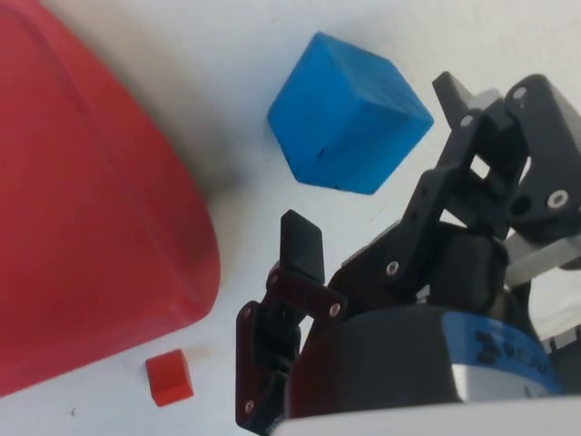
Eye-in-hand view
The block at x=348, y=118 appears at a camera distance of 228mm.
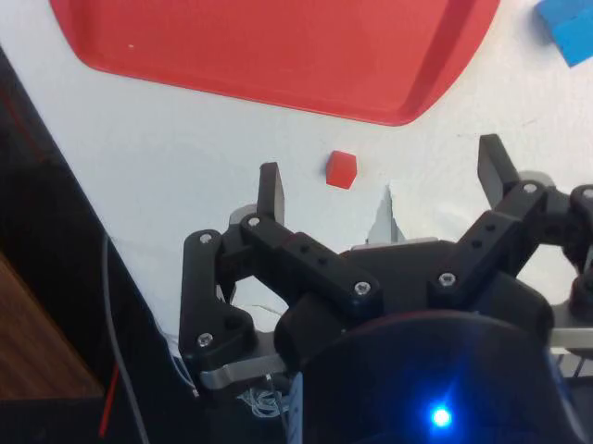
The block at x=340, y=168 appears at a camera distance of 642mm.
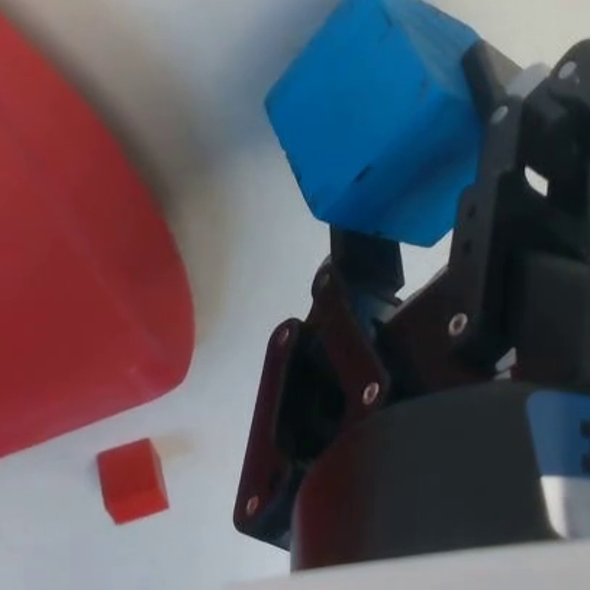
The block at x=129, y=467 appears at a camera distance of 461mm.
